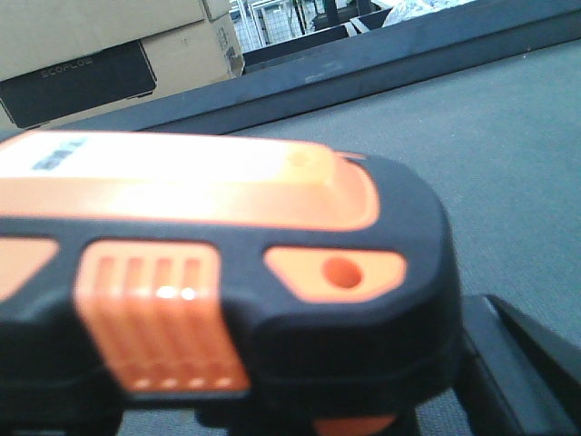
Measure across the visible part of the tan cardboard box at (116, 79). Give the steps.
Real span ≈ 8.6 cm
Endpoints: (108, 49), (125, 106)
Span in the image = sqrt((125 - 108)^2 + (106 - 49)^2) = 59 px
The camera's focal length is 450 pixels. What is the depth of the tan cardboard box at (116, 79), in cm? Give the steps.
Depth = focal length * real span / span in the image = 450 * 8.6 / 59 = 65.6 cm
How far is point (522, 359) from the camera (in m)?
0.081
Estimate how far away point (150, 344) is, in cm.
6.3
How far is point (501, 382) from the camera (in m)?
0.078
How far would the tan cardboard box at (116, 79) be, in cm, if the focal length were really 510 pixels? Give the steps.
Depth = focal length * real span / span in the image = 510 * 8.6 / 59 = 74.3 cm
